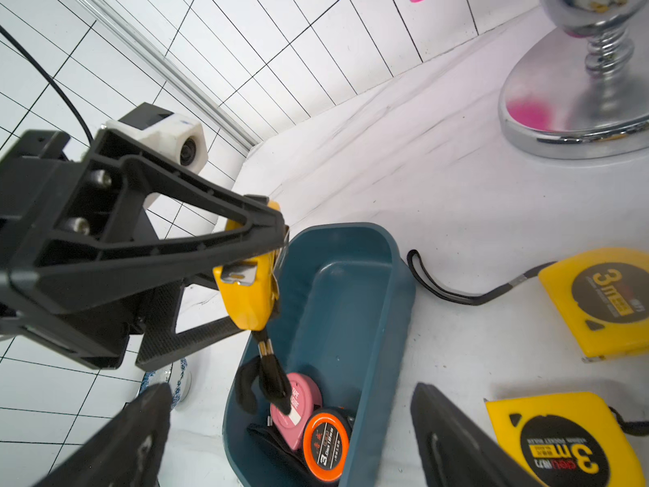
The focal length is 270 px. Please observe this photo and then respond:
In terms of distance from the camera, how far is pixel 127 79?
616 mm

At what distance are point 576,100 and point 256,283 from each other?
29.9 cm

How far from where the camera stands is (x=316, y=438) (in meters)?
0.238

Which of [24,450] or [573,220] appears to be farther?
[24,450]

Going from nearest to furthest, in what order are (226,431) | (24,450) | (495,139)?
(226,431) → (495,139) → (24,450)

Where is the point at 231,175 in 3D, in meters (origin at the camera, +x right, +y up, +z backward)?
(-0.288, 0.192, -0.803)

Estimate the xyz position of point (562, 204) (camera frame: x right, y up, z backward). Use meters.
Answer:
(0.189, 0.029, -0.246)

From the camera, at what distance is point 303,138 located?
0.614m

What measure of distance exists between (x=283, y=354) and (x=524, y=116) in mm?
340

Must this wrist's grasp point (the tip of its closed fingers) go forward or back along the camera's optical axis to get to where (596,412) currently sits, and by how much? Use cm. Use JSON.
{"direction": "forward", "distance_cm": 7.5}

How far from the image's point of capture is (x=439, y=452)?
0.284 ft

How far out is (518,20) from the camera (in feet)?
1.203

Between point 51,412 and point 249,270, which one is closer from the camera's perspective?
point 249,270

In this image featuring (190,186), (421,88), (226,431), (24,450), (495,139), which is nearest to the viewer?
(190,186)

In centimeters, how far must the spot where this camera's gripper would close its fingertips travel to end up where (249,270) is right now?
4.9

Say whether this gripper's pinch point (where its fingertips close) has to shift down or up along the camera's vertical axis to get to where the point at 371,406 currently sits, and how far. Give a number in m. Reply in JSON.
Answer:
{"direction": "down", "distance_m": 0.063}

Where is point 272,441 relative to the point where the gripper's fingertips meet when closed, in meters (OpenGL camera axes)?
(-0.045, -0.145, -0.188)

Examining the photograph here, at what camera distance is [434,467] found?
88 mm

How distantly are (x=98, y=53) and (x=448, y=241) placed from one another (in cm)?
82.2

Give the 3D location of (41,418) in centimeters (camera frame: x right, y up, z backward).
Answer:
(-58.8, -33.9, -49.1)

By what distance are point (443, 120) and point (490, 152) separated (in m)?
0.086

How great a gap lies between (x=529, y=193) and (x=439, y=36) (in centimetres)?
29.7

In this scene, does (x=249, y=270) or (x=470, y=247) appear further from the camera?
(x=470, y=247)

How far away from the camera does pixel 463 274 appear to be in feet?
0.877

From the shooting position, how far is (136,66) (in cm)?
63.0

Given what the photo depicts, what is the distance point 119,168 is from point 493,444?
140 mm

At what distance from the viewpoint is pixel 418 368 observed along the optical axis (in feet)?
0.835
